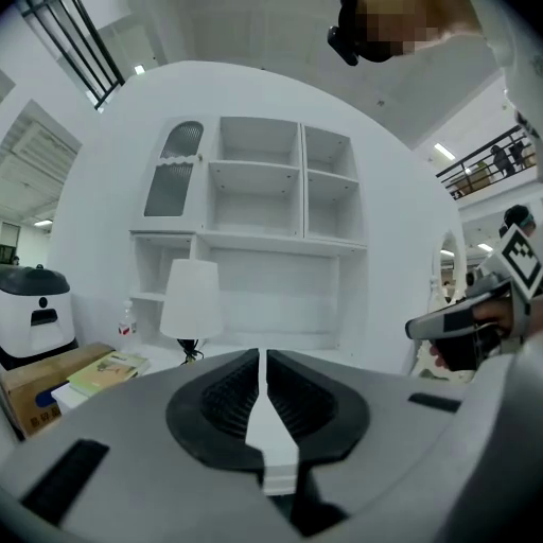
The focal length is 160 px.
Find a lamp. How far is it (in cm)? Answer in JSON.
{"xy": [191, 300], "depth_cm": 33.1}
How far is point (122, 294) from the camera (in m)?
0.75
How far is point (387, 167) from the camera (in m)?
0.95
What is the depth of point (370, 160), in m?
0.93
